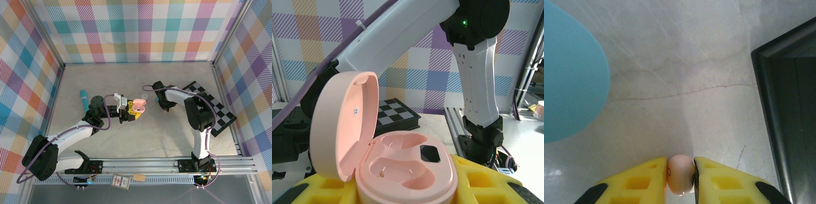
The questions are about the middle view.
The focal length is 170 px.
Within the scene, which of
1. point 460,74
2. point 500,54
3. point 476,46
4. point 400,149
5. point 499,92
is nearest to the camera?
point 400,149

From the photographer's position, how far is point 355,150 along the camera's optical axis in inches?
3.20

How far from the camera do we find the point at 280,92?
73.2cm

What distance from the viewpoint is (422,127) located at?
59.1cm

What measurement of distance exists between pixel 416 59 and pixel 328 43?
357 mm

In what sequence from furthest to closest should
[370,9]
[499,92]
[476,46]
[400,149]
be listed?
[499,92] → [370,9] → [476,46] → [400,149]

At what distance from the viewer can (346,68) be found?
0.195 m

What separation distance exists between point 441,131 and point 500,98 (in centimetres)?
34.8

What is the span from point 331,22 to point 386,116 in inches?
16.46

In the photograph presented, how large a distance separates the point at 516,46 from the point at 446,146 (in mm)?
476

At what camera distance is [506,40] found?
62.6 centimetres

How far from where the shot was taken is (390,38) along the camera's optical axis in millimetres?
209

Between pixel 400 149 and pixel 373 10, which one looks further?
pixel 373 10

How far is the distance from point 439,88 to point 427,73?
0.084 m

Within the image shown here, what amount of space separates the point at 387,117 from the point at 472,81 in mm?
324

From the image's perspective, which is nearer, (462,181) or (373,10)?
(462,181)

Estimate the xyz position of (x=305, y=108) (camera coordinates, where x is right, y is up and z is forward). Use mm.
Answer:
(-118, -7, 194)

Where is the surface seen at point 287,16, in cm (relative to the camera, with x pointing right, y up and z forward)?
(-44.8, 32.7, 62.8)

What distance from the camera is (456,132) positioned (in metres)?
0.584

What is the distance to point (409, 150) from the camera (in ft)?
0.253

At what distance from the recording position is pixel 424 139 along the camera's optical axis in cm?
9.3

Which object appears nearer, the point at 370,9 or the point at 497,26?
the point at 497,26

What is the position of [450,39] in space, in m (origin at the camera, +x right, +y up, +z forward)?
(0.079, 0.113, 0.297)
